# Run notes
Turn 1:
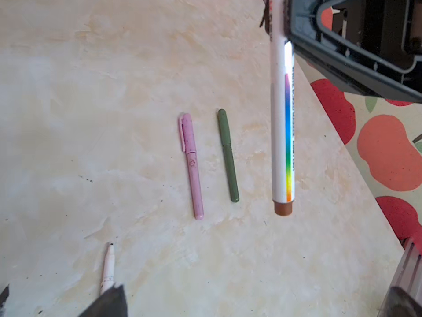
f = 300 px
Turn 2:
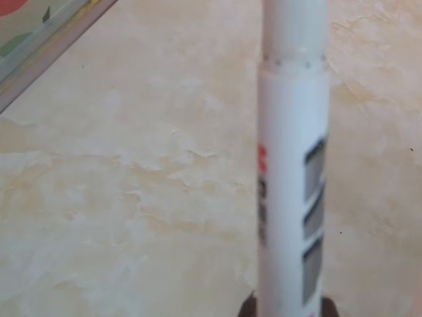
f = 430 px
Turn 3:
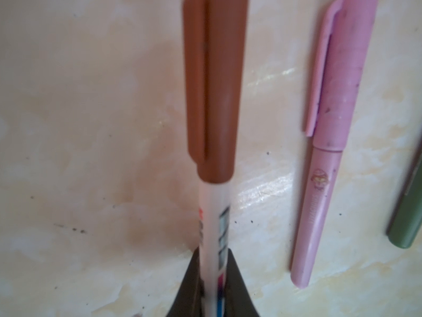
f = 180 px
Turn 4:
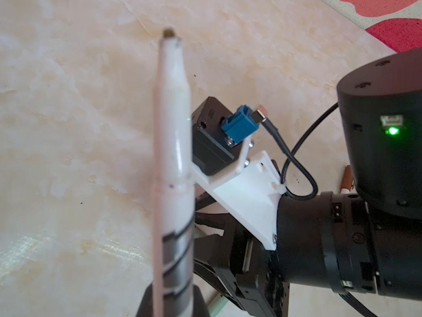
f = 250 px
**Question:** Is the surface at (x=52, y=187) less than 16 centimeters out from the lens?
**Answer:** nope

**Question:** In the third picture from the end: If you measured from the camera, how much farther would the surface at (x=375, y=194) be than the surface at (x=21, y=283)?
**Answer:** It's 5.9 centimeters deeper.

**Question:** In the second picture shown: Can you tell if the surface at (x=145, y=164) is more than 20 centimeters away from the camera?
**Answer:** yep

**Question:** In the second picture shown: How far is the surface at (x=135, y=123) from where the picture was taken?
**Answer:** Looks like 39.7 centimeters.

